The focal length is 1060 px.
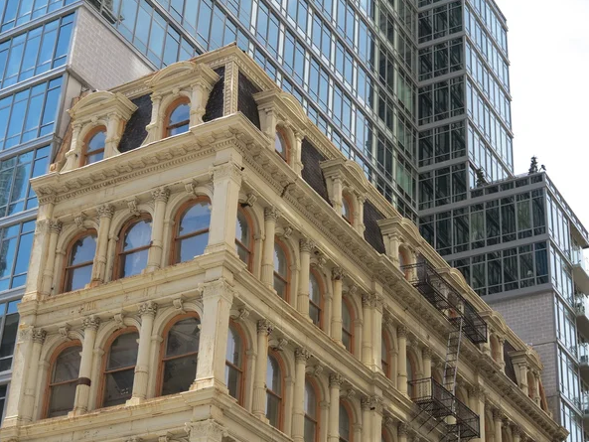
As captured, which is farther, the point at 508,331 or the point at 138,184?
the point at 508,331

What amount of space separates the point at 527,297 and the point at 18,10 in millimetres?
39996

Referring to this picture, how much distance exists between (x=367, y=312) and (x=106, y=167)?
12522 mm

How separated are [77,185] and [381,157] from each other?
4269 centimetres

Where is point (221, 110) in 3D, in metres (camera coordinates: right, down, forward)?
(-2.54, -3.86, 37.25)

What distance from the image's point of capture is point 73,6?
47.9 m

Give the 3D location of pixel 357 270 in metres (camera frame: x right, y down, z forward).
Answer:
(2.56, 2.03, 43.47)

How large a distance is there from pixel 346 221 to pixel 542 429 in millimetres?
24245

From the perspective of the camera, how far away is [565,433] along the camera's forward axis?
202 ft

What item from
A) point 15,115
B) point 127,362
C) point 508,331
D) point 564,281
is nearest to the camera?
point 127,362

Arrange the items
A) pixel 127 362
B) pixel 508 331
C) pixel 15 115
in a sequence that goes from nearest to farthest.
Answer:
1. pixel 127 362
2. pixel 15 115
3. pixel 508 331

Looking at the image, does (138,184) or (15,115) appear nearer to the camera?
(138,184)

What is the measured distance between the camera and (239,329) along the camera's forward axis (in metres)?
35.0

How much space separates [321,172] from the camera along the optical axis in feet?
142

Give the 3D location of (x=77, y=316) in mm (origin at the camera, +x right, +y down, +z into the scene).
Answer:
(-7439, 3276, 36536)

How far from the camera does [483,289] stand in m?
75.2

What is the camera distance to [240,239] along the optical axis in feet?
119

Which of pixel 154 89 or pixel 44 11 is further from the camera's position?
pixel 44 11

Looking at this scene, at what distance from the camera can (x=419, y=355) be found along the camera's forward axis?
1885 inches

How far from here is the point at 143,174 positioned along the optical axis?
3778 cm

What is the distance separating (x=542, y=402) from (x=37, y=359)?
35.2 metres

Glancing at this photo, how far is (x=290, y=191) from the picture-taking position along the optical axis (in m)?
38.9

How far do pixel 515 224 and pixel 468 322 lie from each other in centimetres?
2921
